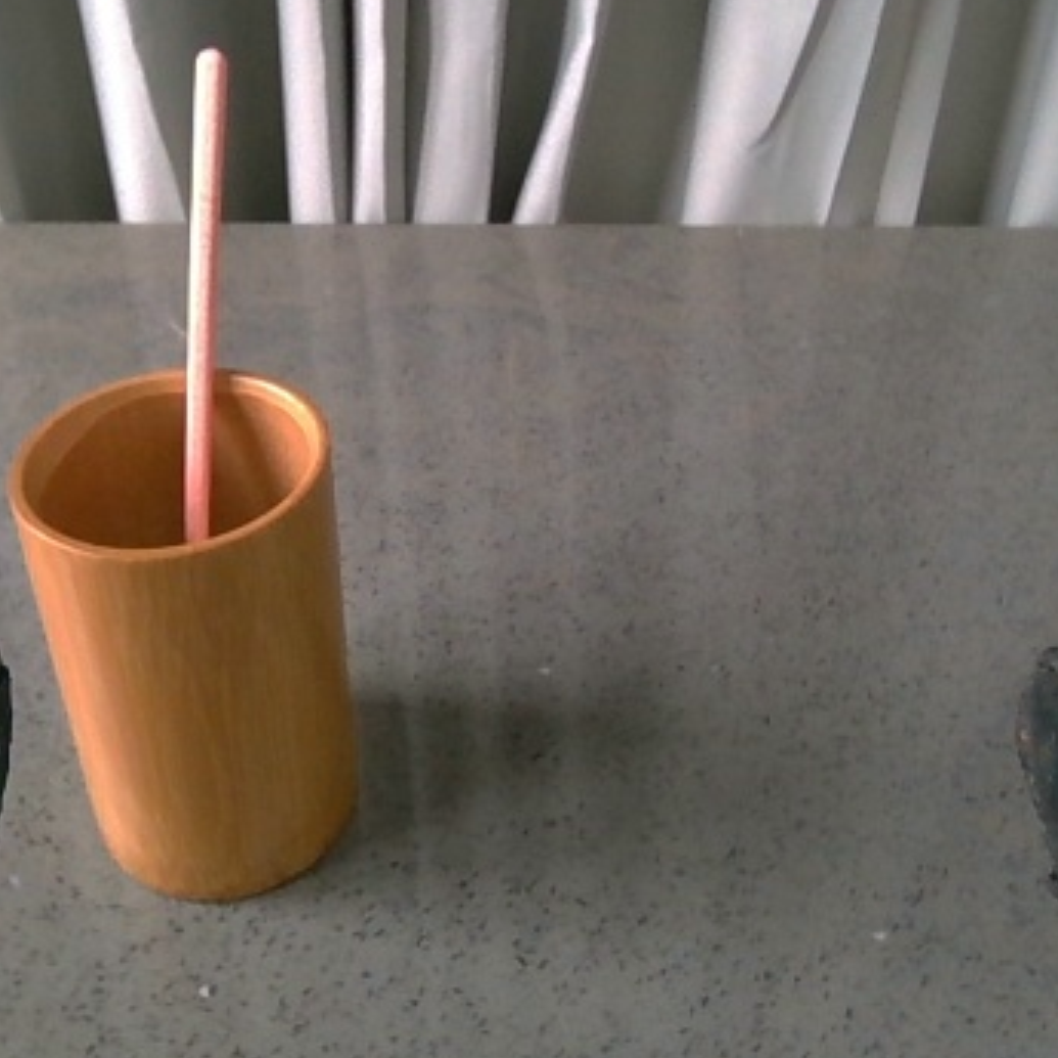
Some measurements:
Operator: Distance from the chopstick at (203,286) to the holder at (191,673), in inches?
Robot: It's about 4.1 inches.
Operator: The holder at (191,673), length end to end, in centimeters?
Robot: 15.0 centimeters end to end.
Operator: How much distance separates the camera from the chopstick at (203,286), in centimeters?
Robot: About 33.4 centimeters from the camera.
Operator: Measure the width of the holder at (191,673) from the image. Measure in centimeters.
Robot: It's about 7.4 centimeters across.
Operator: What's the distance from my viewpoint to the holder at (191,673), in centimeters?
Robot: The camera is 29.5 centimeters from the holder at (191,673).
